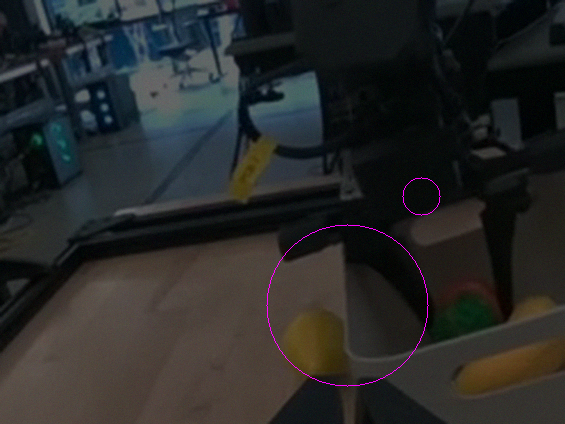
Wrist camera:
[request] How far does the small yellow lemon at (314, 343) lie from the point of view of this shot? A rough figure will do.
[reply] Roughly 43 centimetres from the viewpoint.
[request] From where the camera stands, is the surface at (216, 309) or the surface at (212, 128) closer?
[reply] Looks like the surface at (216, 309).
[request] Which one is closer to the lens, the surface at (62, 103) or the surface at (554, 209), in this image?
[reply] Going with the surface at (554, 209).
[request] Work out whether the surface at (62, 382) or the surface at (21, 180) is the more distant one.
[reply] The surface at (21, 180) is more distant.
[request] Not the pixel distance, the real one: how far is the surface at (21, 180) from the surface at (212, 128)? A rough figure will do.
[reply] My estimate is 132 centimetres.
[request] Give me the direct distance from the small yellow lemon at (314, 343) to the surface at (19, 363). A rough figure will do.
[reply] That's roughly 27 centimetres.
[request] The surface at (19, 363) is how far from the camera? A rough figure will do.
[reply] Approximately 57 centimetres.
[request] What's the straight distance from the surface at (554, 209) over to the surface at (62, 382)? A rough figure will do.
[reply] They're about 35 centimetres apart.
